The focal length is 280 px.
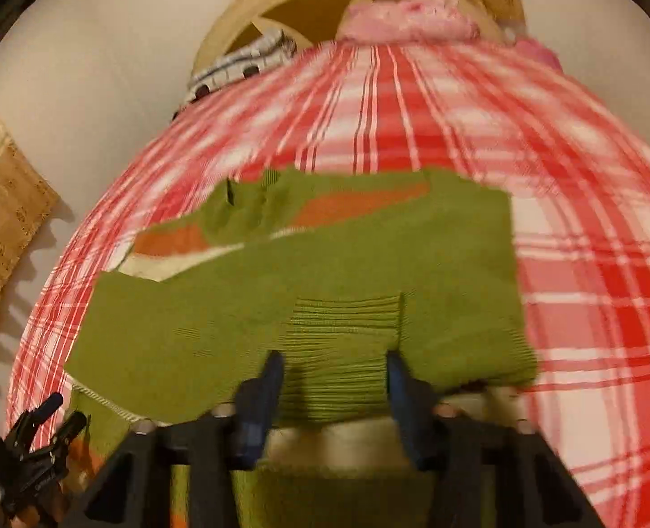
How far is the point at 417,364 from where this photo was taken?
115 millimetres

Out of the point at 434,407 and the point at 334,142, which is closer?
the point at 434,407

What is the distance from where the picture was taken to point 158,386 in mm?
148

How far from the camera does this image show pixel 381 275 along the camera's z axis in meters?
0.153

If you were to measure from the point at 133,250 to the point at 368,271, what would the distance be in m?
0.287

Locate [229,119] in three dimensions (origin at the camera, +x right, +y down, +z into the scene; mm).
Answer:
(-228, -347, 566)

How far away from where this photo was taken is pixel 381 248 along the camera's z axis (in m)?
0.166

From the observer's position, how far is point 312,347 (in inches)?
5.41

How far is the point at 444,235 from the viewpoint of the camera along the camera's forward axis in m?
0.157

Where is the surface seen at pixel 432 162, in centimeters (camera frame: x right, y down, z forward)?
(9.9, -9.6, 23.1)

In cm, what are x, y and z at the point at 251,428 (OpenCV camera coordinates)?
(-2.2, 4.8, 6.9)

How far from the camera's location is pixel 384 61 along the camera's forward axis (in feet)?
1.846

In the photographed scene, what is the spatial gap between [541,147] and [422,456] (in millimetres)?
309

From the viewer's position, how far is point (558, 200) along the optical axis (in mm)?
165

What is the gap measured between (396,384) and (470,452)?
4.1 centimetres

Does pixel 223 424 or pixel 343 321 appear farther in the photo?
pixel 343 321

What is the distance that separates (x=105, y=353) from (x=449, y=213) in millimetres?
307

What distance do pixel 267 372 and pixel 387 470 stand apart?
7.1 centimetres

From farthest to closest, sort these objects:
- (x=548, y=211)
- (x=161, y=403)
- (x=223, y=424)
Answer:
(x=548, y=211), (x=161, y=403), (x=223, y=424)

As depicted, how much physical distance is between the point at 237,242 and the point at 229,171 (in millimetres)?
171

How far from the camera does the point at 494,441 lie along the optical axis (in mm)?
57

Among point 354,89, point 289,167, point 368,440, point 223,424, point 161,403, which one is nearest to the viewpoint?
point 223,424

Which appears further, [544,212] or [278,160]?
[278,160]
